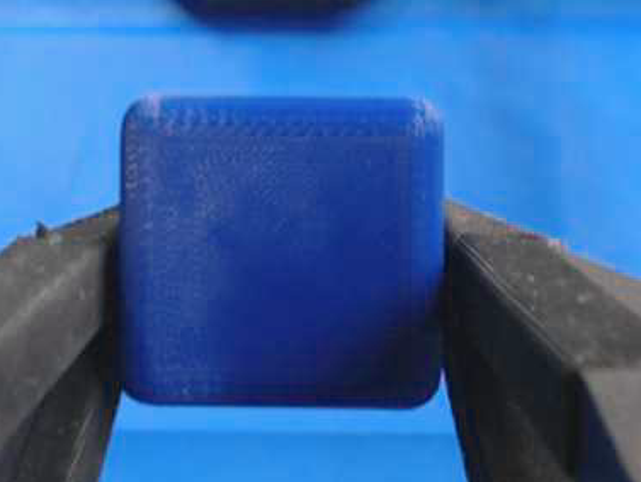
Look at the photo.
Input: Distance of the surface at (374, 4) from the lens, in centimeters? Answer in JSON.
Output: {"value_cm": 62.3}
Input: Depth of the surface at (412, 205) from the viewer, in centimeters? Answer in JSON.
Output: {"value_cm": 13.9}
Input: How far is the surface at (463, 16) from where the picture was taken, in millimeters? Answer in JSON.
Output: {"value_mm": 625}
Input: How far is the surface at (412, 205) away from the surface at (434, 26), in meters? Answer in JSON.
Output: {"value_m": 0.498}
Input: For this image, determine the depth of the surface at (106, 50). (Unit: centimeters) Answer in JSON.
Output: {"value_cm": 59.6}
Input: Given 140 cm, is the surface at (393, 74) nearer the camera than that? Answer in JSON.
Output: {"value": true}
